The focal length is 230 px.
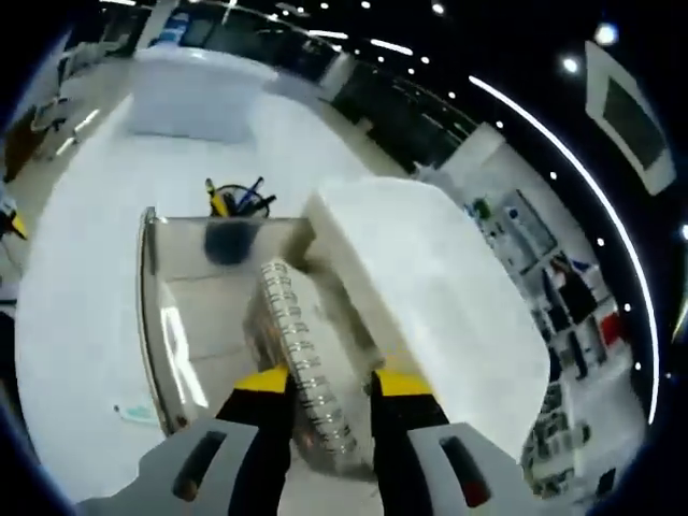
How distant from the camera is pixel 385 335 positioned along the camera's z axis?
114 millimetres

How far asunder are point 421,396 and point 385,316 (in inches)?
1.81

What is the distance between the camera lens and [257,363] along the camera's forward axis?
0.256 metres

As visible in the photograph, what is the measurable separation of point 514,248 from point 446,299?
3.549 meters

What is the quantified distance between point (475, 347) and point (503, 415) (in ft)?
0.175

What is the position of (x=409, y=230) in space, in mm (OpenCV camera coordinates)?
(51, -25, 156)

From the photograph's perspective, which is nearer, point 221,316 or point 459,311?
point 459,311

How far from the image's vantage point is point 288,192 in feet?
1.793

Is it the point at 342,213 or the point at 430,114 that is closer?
the point at 342,213

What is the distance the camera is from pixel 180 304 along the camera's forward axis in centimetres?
24.8

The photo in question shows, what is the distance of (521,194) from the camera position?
11.150 feet

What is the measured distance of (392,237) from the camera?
0.145 meters

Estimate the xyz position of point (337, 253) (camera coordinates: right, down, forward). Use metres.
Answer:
(0.000, -0.007, 0.137)

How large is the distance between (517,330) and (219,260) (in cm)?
24.4

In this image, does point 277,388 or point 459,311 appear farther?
point 459,311

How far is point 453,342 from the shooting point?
11.2cm

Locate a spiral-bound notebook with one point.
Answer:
(288, 318)

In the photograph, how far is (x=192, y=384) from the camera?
0.656 ft
